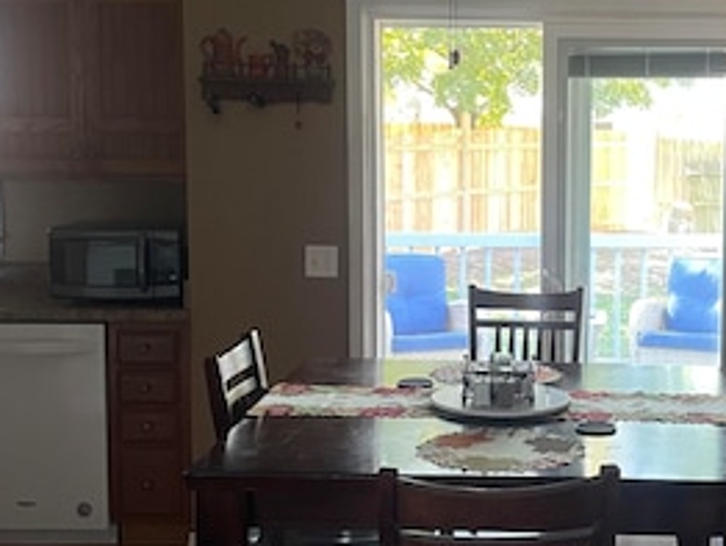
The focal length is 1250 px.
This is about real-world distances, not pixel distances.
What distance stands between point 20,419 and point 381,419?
2.06m

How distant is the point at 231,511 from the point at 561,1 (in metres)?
2.44

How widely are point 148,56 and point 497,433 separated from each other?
2423 mm

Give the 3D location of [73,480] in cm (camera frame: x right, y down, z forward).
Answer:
(-100, 73, 461)

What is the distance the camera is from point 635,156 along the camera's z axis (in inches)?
174

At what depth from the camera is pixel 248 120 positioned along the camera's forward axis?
4.45 m

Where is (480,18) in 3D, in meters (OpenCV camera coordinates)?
(0.42, -0.90, 4.39)

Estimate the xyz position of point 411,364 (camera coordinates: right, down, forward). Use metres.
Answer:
(0.14, 0.26, 3.61)

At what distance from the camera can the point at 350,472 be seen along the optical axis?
8.29 ft

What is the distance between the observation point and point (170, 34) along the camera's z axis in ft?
15.2

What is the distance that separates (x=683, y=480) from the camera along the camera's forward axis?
2.42 metres

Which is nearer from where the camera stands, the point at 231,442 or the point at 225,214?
the point at 231,442

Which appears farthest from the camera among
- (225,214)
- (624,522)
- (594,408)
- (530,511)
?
(225,214)

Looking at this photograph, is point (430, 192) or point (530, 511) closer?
point (530, 511)

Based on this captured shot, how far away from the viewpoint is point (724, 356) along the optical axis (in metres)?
4.47

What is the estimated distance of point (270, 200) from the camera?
4472 mm

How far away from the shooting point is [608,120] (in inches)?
174

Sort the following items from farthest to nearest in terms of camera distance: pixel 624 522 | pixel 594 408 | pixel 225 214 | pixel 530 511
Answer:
pixel 225 214
pixel 594 408
pixel 624 522
pixel 530 511

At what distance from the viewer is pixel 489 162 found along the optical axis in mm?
4556

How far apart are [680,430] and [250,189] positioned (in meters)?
2.11

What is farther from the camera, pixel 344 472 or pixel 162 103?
pixel 162 103

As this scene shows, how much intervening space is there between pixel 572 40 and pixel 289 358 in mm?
1511

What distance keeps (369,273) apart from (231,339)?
55 cm
